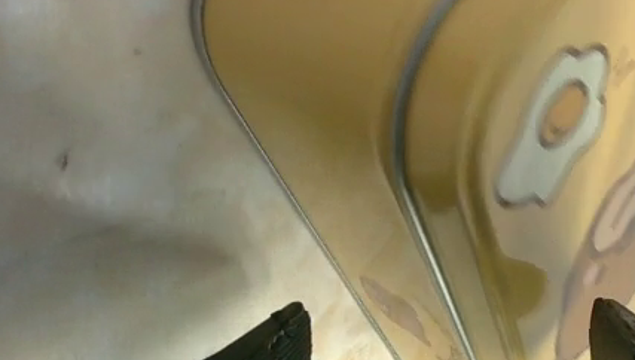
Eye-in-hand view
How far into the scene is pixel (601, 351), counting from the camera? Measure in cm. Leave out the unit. 12.6
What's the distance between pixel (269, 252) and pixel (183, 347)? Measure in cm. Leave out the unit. 2.9
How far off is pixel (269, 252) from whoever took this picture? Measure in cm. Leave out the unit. 15.8
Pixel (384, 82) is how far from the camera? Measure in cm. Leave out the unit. 9.2
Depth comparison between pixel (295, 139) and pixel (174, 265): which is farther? pixel (174, 265)
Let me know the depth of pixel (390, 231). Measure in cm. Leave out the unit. 11.4
